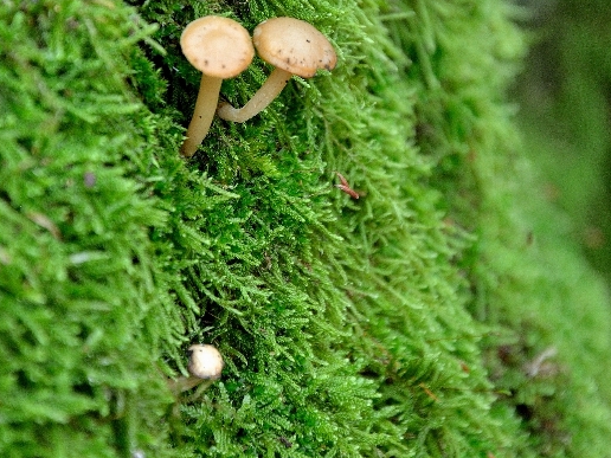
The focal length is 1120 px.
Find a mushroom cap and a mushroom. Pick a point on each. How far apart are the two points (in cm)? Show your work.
Mushroom cap: pixel (294, 46), depth ≈ 19.5 cm
Mushroom: pixel (214, 65), depth ≈ 18.6 cm
Offset across the image ≈ 1.4 cm
Depth offset = 19.5 - 18.6 = 0.9 cm
Distance = √(offset across the image² + depth offset²) = √(1.4² + 0.9²) = 1.7 cm
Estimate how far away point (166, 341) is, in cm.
18.8
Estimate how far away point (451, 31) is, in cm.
26.4
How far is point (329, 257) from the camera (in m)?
0.22
